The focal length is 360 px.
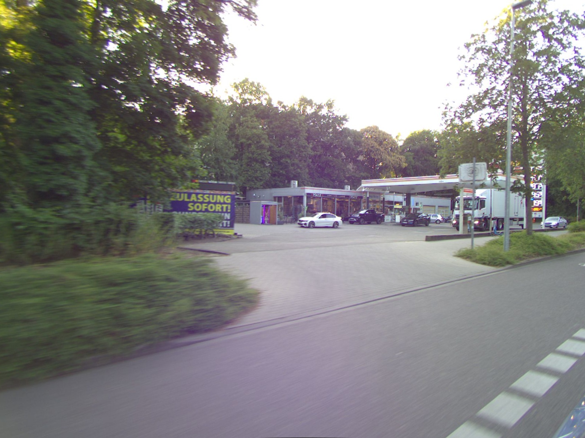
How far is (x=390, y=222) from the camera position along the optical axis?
42.0 m

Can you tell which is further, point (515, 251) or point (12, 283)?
point (515, 251)

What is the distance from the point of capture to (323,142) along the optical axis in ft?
228

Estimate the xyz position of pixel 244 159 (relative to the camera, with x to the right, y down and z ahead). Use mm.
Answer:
(-7239, -8746, 55775)

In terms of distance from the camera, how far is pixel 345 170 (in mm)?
72872

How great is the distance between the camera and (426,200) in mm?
59143

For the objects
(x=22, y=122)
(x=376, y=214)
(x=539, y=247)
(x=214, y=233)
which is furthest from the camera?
(x=376, y=214)

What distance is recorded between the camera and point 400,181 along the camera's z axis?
134ft

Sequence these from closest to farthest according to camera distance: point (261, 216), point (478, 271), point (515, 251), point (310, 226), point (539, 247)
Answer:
point (478, 271), point (515, 251), point (539, 247), point (310, 226), point (261, 216)

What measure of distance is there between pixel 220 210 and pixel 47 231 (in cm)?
1401

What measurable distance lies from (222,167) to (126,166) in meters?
34.8

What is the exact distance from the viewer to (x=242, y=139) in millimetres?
54822

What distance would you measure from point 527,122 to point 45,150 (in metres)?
15.8

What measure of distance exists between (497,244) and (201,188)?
638 inches

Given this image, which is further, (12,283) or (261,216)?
(261,216)

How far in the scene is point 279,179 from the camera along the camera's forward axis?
6349cm

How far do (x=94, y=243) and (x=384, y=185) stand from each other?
3766cm

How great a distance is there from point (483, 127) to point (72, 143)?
1320 cm

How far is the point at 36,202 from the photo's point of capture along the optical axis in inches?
414

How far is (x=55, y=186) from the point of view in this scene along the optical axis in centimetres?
1022

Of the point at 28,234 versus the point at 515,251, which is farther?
the point at 515,251

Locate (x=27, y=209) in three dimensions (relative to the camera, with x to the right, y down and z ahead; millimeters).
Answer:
(-6324, -227, 8936)

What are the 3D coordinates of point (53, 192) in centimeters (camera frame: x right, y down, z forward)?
(-672, -72, 1053)
